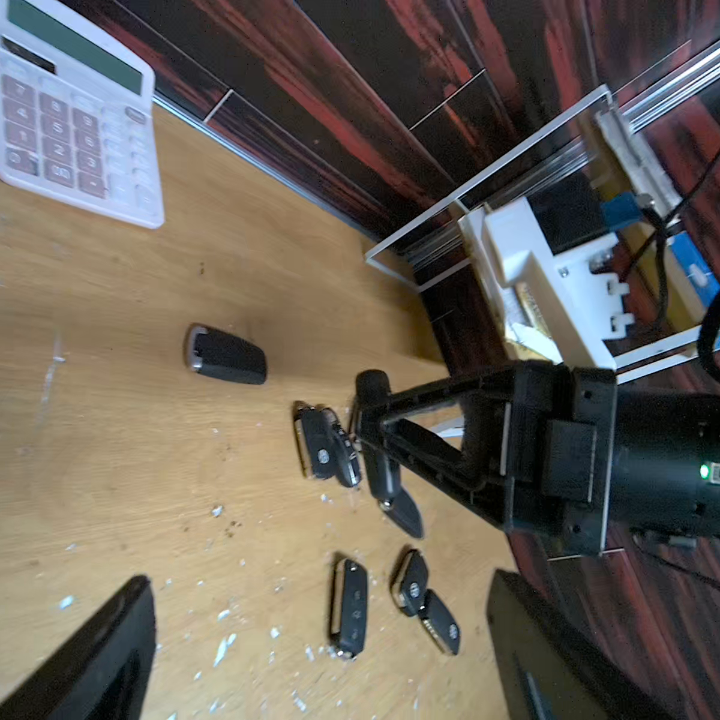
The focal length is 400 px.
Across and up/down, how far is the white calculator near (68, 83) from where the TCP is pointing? In the wrist camera view, aligning the jaws with the white calculator near (68, 83) takes a move of 19.2 cm to the left and 12.9 cm up.
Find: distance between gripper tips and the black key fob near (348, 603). From the fingertips, the distance to the black key fob near (348, 603) comes to 27.8 cm.
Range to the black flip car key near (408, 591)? From the lens, the black flip car key near (408, 591) is about 40.5 cm away.
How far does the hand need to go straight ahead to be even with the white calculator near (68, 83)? The fingertips would draw even with the white calculator near (68, 83) after a forward move of 30.9 cm.
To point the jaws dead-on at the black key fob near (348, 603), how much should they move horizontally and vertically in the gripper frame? The in-plane displacement from the gripper axis to the black key fob near (348, 603) amounts to 2.6 cm to the right and 23.0 cm down.
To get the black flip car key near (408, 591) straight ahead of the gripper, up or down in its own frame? In the gripper frame, the vertical direction toward the black flip car key near (408, 591) is down.
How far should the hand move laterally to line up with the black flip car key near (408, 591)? I need to move sideways to line up with the black flip car key near (408, 591), and the move is 9.2 cm to the right.
